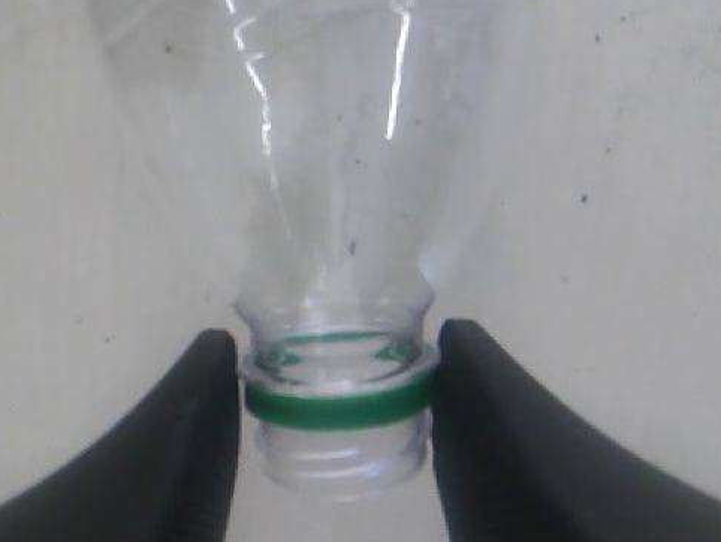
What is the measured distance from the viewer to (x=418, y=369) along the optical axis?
11.7 centimetres

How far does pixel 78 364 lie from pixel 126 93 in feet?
0.20

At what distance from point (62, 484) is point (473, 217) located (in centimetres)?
8.2

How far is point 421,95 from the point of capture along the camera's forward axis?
0.420 ft

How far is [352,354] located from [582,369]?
0.141 feet

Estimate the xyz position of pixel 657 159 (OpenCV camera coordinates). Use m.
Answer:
(0.048, -0.018, 0.123)

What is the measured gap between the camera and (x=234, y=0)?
128mm

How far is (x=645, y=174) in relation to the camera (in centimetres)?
12.3

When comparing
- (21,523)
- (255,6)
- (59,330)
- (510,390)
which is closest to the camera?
(21,523)

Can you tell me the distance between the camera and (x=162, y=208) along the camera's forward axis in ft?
0.47

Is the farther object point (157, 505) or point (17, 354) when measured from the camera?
point (17, 354)

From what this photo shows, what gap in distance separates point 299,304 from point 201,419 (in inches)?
1.92

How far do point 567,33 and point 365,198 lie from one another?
0.04m

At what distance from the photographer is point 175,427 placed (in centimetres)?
8.7

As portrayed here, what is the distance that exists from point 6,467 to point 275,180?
96mm

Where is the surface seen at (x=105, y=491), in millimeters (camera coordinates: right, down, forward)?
(-25, 22, 73)

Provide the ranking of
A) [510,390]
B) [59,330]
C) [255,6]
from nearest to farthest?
[510,390]
[255,6]
[59,330]

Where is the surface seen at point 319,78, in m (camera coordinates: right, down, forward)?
(-0.007, -0.034, 0.130)

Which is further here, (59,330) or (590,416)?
(59,330)

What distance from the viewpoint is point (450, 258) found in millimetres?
134

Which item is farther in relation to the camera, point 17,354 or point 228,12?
point 17,354

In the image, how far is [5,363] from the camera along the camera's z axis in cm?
16.3

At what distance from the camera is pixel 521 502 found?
0.267 ft
